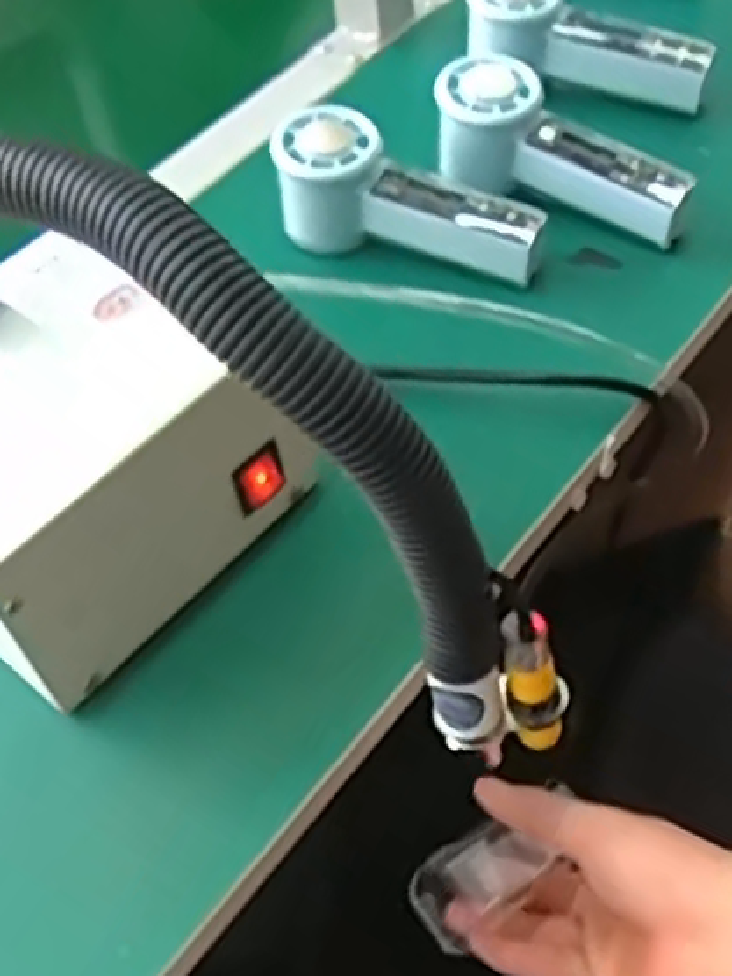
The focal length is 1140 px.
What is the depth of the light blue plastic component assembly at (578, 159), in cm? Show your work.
Endpoints: (435, 102), (695, 186)
True span ≈ 15.0 cm
Span in pixels = sqrt((695 - 435)^2 + (186 - 102)^2) = 273 px
Depth = focal length * true span / span in pixels = 1140 * 15.0 / 273 = 62.6 cm
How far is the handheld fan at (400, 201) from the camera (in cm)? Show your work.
Endpoints: (276, 170), (546, 216)
True span ≈ 14.7 cm
Span in pixels = sqrt((546 - 276)^2 + (216 - 170)^2) = 274 px
Depth = focal length * true span / span in pixels = 1140 * 14.7 / 274 = 61.2 cm
